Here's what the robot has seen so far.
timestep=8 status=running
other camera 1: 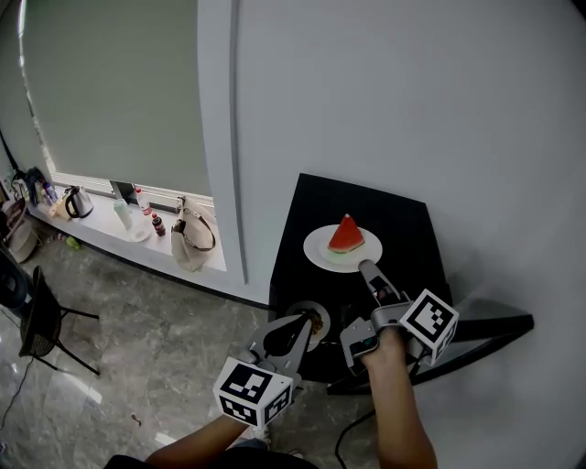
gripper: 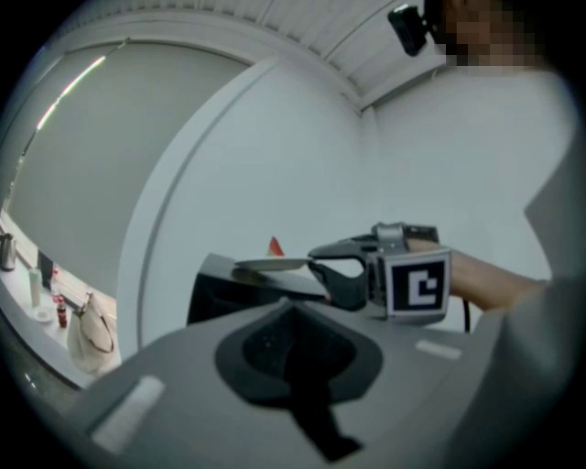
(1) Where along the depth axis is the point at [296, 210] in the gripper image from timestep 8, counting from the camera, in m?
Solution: It's about 0.610 metres away.
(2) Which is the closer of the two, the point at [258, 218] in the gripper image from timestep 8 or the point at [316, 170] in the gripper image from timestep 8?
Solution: Should be the point at [258, 218] in the gripper image from timestep 8.
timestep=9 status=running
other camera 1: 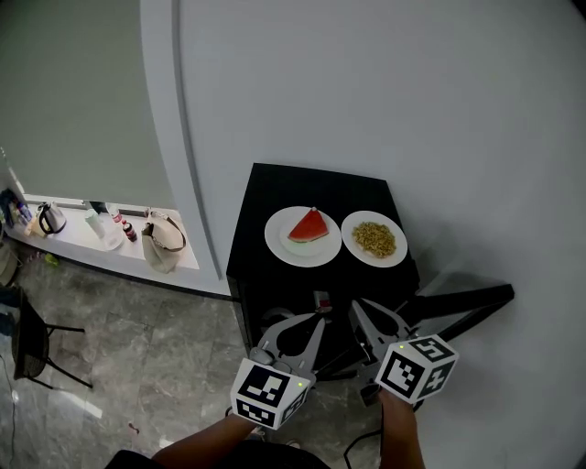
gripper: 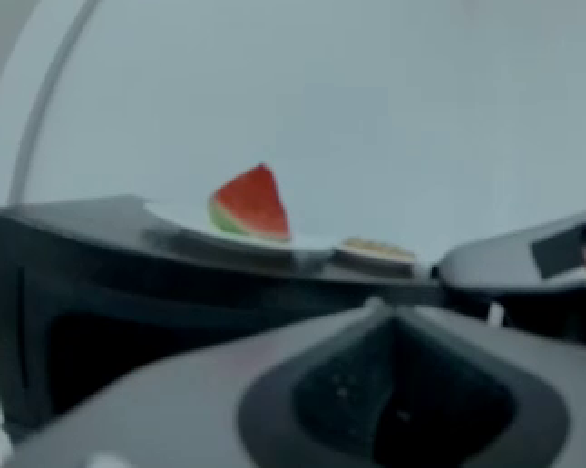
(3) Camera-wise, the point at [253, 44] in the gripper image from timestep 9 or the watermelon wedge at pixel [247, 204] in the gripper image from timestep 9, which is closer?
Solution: Closer: the watermelon wedge at pixel [247, 204] in the gripper image from timestep 9
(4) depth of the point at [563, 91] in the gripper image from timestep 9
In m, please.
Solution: 0.385 metres.
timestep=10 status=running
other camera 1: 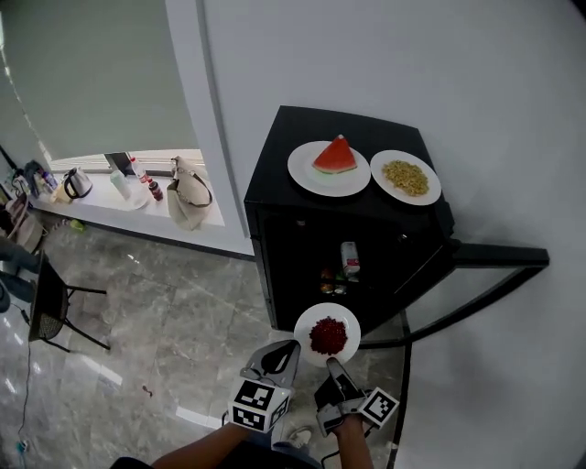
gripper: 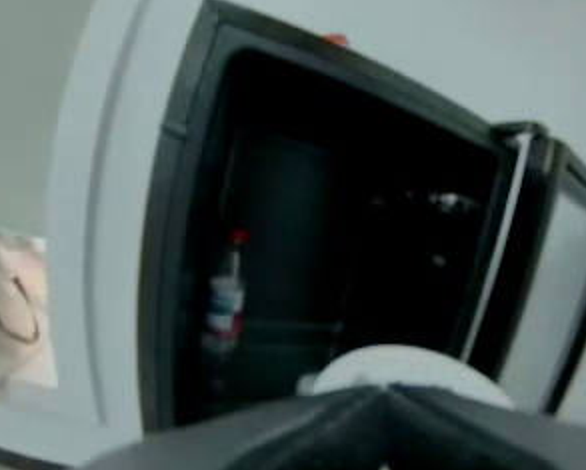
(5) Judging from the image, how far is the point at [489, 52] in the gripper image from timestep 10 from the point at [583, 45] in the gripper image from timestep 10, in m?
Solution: I get 0.258 metres.
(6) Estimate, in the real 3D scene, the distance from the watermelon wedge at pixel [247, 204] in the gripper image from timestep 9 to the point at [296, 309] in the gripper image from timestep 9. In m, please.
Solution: My estimate is 0.102 metres.
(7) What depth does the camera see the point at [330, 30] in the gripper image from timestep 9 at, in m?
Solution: 0.497 metres.
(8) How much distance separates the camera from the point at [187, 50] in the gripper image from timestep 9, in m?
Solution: It's about 0.439 metres away.
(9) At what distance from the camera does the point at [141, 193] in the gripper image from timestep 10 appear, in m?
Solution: That's 0.587 metres.
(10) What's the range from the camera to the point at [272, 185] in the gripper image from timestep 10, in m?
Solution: It's roughly 0.553 metres from the lens.
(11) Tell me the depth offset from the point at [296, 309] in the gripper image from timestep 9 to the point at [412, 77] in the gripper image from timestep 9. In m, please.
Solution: 0.408 metres, approximately.
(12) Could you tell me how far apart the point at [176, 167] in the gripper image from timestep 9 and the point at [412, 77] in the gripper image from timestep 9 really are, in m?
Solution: Roughly 0.577 metres.
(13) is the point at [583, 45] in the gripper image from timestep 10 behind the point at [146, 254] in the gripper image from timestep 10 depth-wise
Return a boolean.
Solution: true
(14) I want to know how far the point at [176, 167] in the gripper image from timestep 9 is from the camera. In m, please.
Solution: Roughly 0.473 metres.
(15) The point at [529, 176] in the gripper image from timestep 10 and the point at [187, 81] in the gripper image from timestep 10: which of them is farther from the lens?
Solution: the point at [529, 176] in the gripper image from timestep 10
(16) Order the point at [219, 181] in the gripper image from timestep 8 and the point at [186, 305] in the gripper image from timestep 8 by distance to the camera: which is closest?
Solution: Pretty sure it's the point at [186, 305] in the gripper image from timestep 8.
